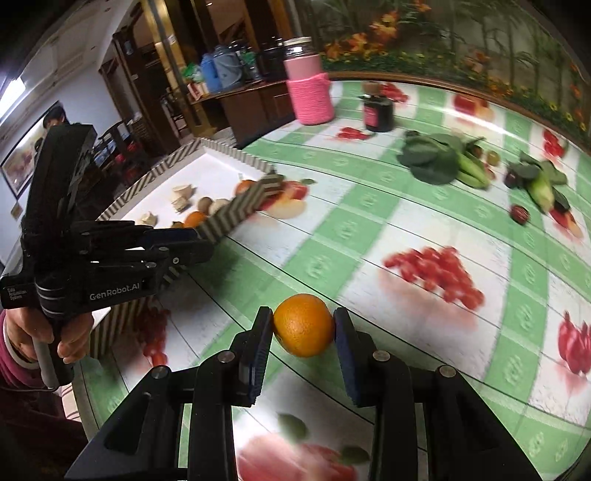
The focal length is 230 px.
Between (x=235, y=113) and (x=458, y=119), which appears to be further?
(x=235, y=113)

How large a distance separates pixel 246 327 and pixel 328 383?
7.7 centimetres

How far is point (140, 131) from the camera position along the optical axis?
8.607 feet

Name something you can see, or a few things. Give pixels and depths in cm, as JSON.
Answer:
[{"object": "desk", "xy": [369, 237], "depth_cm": 20.3}]

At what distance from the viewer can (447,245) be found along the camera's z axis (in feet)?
0.585

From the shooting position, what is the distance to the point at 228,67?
1.038m

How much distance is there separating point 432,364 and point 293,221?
18.5 centimetres

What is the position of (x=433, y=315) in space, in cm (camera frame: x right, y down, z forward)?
(9.9, 4.6, 14.6)

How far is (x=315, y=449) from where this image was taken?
0.346 feet

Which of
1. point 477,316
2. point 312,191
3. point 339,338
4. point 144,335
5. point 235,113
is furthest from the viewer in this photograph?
point 235,113

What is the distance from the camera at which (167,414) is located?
0.048 meters

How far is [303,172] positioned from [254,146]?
0.486ft

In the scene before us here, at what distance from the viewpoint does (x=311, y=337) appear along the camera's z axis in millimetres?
103

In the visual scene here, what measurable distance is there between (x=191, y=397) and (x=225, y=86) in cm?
170.1

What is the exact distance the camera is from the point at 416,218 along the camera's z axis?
20.5cm

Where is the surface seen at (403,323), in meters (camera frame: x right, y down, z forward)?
(0.074, 0.050, 0.149)

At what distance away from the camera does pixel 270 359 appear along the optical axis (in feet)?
0.498

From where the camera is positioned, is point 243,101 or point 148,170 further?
point 148,170
